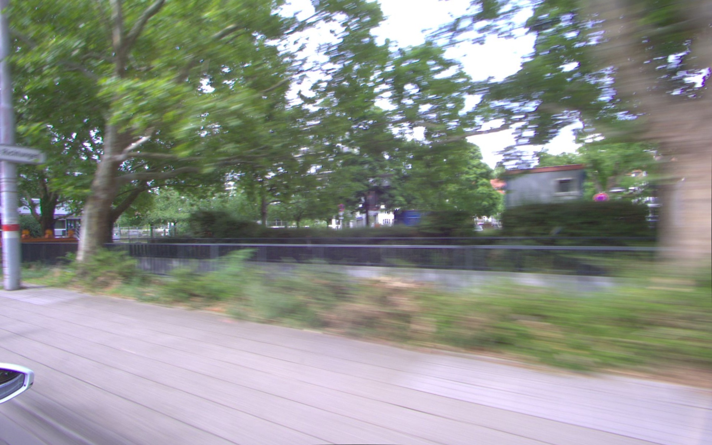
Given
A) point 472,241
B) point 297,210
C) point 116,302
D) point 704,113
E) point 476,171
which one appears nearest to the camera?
point 704,113

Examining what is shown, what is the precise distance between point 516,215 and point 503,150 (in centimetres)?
221

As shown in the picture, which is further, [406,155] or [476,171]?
[476,171]

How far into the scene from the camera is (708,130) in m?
3.28

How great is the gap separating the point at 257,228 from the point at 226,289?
10593mm

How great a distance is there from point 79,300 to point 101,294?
0.53 meters

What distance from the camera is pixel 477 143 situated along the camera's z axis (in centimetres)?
1001

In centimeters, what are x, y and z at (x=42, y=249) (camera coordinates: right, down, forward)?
(-1169, 73, 1354)

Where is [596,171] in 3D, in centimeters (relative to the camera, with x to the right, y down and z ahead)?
(1484, -346, 2256)

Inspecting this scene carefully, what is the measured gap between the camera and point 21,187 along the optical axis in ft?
62.8

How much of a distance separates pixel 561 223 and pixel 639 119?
231 inches

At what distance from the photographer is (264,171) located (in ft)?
49.7

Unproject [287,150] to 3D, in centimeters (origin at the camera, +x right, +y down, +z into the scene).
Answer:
(-253, -279, 1334)

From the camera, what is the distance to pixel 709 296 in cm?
316

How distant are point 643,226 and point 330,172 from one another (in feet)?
29.3

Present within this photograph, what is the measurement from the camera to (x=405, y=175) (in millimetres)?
30867

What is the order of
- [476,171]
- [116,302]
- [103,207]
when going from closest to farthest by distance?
[116,302] < [103,207] < [476,171]

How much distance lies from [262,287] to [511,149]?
9.34 m

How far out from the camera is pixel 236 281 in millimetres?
5878

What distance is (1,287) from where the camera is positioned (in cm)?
839

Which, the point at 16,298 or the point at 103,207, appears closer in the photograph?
the point at 16,298

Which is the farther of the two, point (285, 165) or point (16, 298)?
point (285, 165)

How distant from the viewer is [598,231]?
29.5ft
